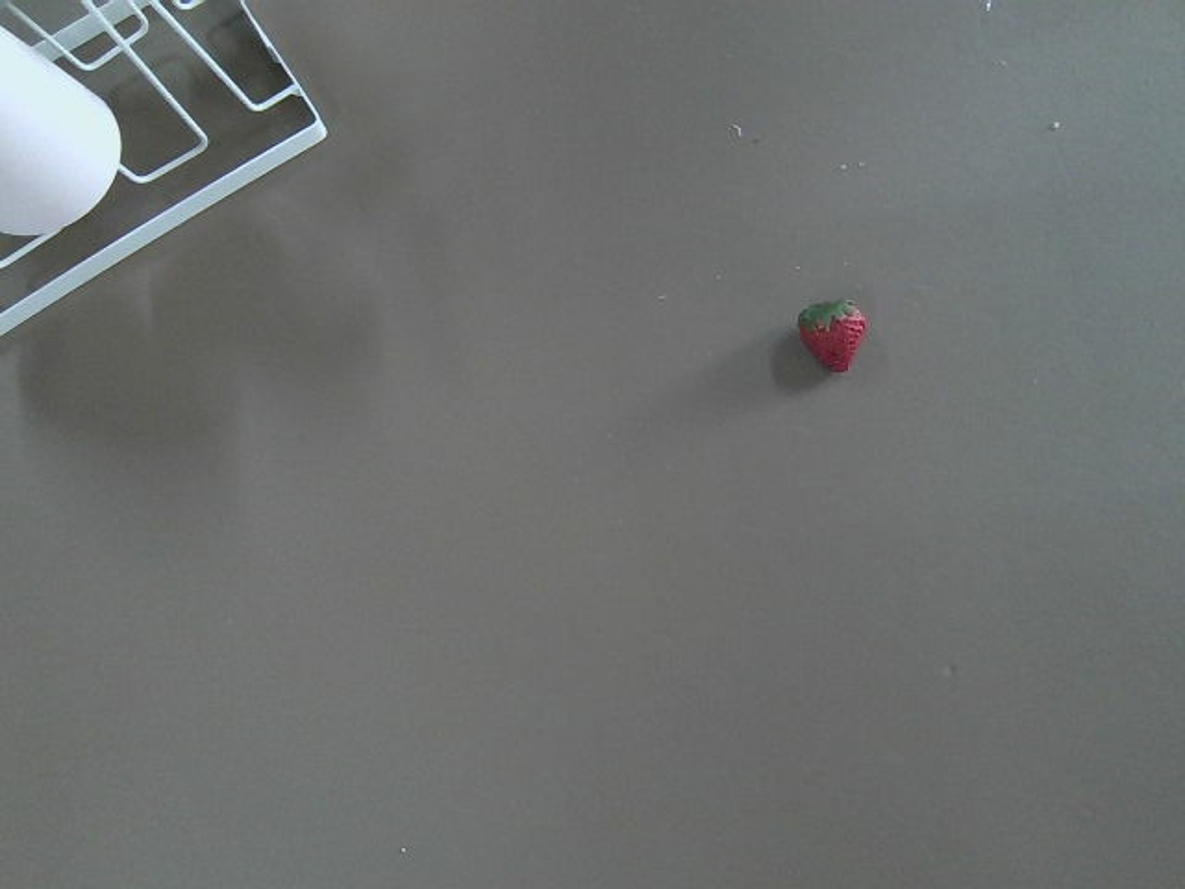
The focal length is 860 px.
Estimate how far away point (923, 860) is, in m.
0.404
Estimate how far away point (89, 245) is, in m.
0.458
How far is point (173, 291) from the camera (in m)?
0.454
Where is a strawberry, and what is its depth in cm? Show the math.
Location: (834, 328)
Edge pixels: (812, 353), (858, 307)
Apparent span = sqrt((858 - 812)^2 + (353 - 307)^2) = 65 px
Real span: about 3.1 cm
Distance from the camera = focal length * real span / apparent span = 860 * 3.1 / 65 = 41.0 cm
